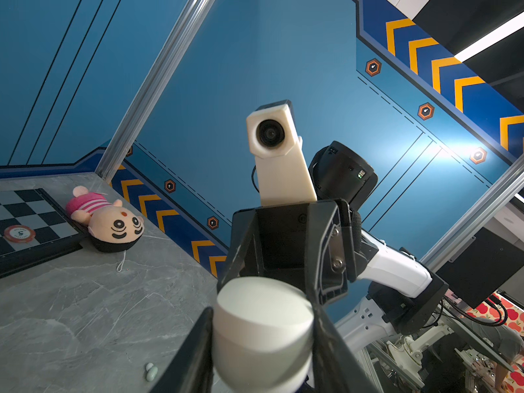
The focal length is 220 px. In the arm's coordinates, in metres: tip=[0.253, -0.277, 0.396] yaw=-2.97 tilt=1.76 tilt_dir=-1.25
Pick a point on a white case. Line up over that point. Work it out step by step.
White case: at (262, 327)
Going straight down, the gripper lands at: (260, 319)
Error right in the picture ≈ -0.004 m
Error up in the picture ≈ -0.010 m
Picture right, in the arm's axes = (cos(yaw), sin(yaw)) = (cos(-2.97), sin(-2.97)) = (-0.985, -0.171)
Picture up, in the arm's axes = (-sin(yaw), cos(yaw)) = (0.171, -0.985)
Move = error right × picture right + error up × picture up = -0.004 × (-0.985, -0.171) + (-0.010) × (0.171, -0.985) = (0.002, 0.011) m
New position = tip + move = (0.253, -0.277) + (0.002, 0.011) = (0.255, -0.266) m
Distance to move = √(0.002² + 0.011²) = 0.011 m
Lined up before the move (within 0.02 m)? 0.011 < 0.02, so yes
